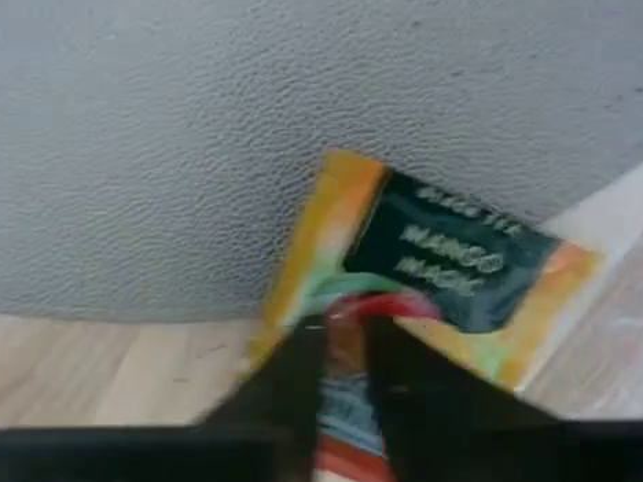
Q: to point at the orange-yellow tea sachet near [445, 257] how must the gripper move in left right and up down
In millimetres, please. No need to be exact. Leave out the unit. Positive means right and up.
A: [20, 23]
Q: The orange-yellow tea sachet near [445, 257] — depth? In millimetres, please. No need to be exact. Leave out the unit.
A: 89
